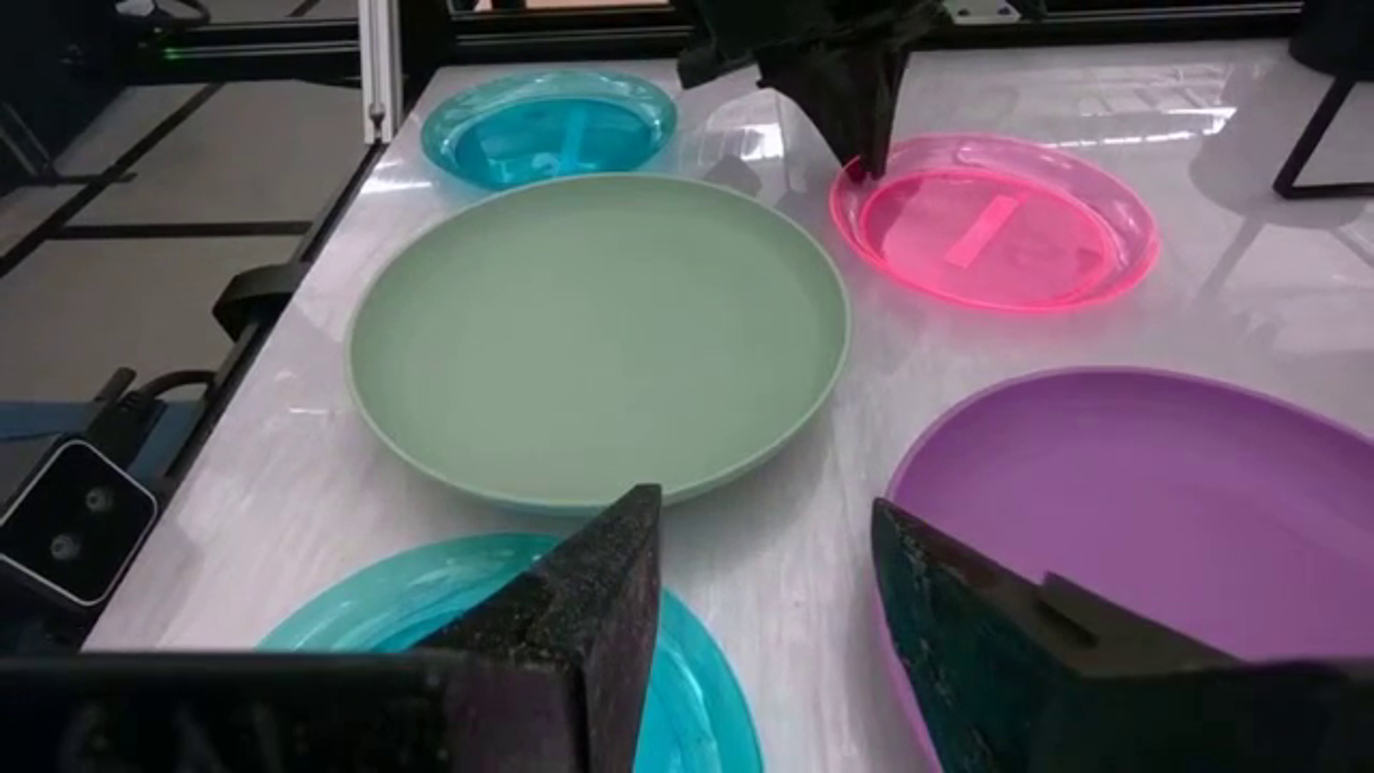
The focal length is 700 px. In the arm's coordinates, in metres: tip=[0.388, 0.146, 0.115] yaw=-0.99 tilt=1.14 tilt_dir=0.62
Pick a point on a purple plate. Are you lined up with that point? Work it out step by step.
Purple plate: at (1151, 484)
Where the gripper would land if it went straight down: (768, 737)
Offset right in the picture ≈ 0.138 m
Offset up in the picture ≈ 0.081 m
Picture right, in the arm's axes = (cos(yaw), sin(yaw)) = (cos(-0.99), sin(-0.99)) = (0.549, -0.836)
Picture up, in the arm's axes = (-sin(yaw), cos(yaw)) = (0.836, 0.549)
Move = offset right × picture right + offset up × picture up = 0.138 × (0.549, -0.836) + 0.081 × (0.836, 0.549) = (0.143, -0.071) m
Target = tip + move = (0.388, 0.146) + (0.143, -0.071) = (0.531, 0.075) m
Distance to move = √(0.143² + (-0.071)²) = 0.160 m
Lined up (within 0.02 m)? 0.160 ≥ 0.02, so no
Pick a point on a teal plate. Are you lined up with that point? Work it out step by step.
Teal plate: at (417, 589)
Where the gripper would land if it went straight down: (768, 737)
Offset right in the picture ≈ -0.105 m
Offset up in the picture ≈ 0.043 m
Picture right, in the arm's axes = (cos(yaw), sin(yaw)) = (cos(-0.99), sin(-0.99)) = (0.549, -0.836)
Picture up, in the arm's axes = (-sin(yaw), cos(yaw)) = (0.836, 0.549)
Move = offset right × picture right + offset up × picture up = -0.105 × (0.549, -0.836) + 0.043 × (0.836, 0.549) = (-0.022, 0.111) m
Target = tip + move = (0.388, 0.146) + (-0.022, 0.111) = (0.366, 0.257) m
Distance to move = √((-0.022)² + 0.111²) = 0.113 m
Lined up (within 0.02 m)? 0.113 ≥ 0.02, so no
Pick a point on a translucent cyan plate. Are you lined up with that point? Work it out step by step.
Translucent cyan plate: at (527, 129)
Where the gripper would land if it went straight down: (768, 737)
Offset right in the picture ≈ -0.124 m
Offset up in the picture ≈ 0.363 m
Picture right, in the arm's axes = (cos(yaw), sin(yaw)) = (cos(-0.99), sin(-0.99)) = (0.549, -0.836)
Picture up, in the arm's axes = (-sin(yaw), cos(yaw)) = (0.836, 0.549)
Move = offset right × picture right + offset up × picture up = -0.124 × (0.549, -0.836) + 0.363 × (0.836, 0.549) = (0.235, 0.303) m
Target = tip + move = (0.388, 0.146) + (0.235, 0.303) = (0.623, 0.449) m
Distance to move = √(0.235² + 0.303²) = 0.383 m
Lined up (within 0.02 m)? 0.383 ≥ 0.02, so no
